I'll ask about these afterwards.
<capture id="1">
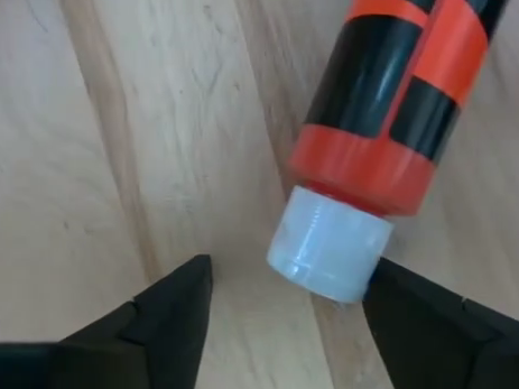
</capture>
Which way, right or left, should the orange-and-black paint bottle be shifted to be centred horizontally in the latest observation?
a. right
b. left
b. left
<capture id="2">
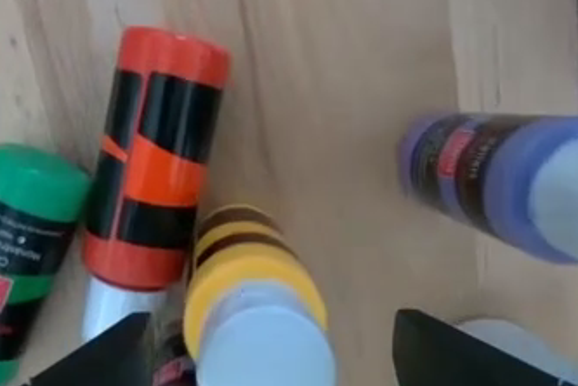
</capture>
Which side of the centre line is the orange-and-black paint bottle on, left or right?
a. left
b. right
a. left
